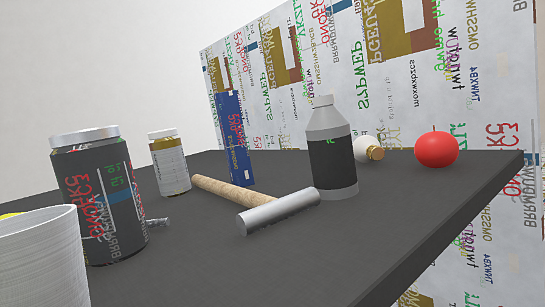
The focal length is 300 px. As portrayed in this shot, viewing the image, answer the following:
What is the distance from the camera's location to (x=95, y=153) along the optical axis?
318 mm

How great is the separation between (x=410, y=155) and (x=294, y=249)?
38.5 cm

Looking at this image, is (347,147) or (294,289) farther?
(347,147)

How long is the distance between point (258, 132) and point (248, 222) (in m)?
0.784

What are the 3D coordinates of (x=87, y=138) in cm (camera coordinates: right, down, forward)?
(-19.4, -1.6, 31.5)

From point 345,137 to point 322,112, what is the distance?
0.045m

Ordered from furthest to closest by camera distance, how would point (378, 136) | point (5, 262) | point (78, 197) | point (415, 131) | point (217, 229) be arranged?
point (378, 136) > point (415, 131) > point (217, 229) > point (78, 197) > point (5, 262)

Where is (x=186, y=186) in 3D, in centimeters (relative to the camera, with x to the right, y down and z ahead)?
(-17.1, 6.5, 59.9)

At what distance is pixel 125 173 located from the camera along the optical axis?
344 mm

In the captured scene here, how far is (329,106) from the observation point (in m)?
0.409

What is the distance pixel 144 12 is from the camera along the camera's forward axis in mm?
2509

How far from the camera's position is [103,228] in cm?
32.5

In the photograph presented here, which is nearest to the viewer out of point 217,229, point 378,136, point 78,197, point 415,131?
point 78,197

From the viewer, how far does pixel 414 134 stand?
667 millimetres

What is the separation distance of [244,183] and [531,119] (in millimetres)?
507

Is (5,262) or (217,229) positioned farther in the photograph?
(217,229)

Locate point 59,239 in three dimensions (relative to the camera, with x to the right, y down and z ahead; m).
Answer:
(-0.147, 0.059, 0.208)

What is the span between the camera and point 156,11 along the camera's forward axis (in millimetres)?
2520

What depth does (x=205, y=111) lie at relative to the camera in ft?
8.805

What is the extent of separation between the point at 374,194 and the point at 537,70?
368mm

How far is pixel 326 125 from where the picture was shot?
0.397 m

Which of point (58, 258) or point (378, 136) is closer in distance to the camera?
point (58, 258)

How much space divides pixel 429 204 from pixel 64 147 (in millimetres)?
399
